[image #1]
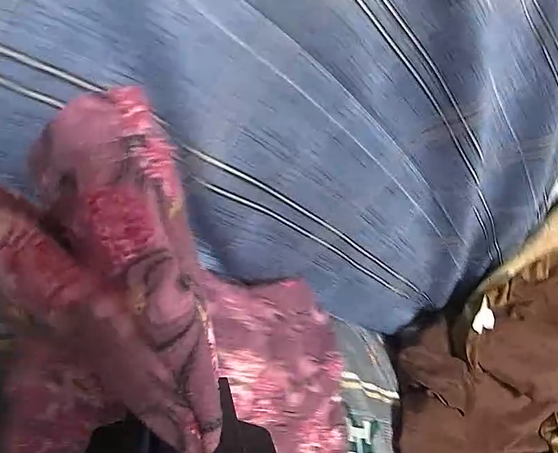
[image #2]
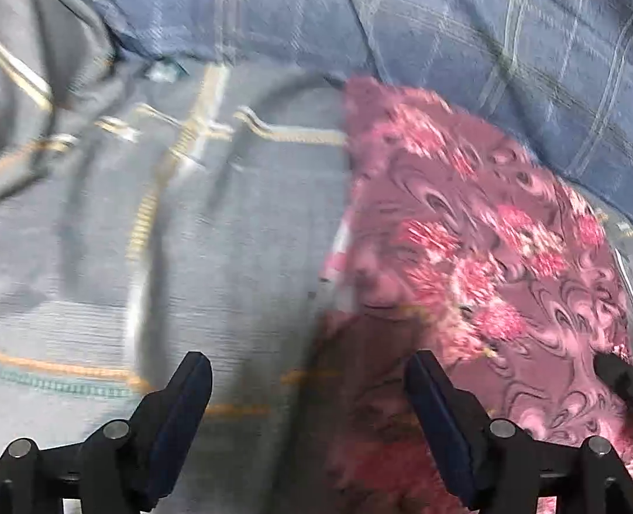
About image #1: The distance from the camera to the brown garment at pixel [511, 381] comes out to 56.9 cm.
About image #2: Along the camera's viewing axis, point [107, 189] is 19.1 cm out.
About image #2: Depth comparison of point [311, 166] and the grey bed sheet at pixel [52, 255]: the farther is point [311, 166].
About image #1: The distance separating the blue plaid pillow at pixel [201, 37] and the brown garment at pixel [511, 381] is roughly 64.0 cm.
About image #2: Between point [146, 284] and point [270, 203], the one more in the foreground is point [146, 284].
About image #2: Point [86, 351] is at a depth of 13.7 cm.
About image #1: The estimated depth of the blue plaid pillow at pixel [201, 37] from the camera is 21.3 cm.
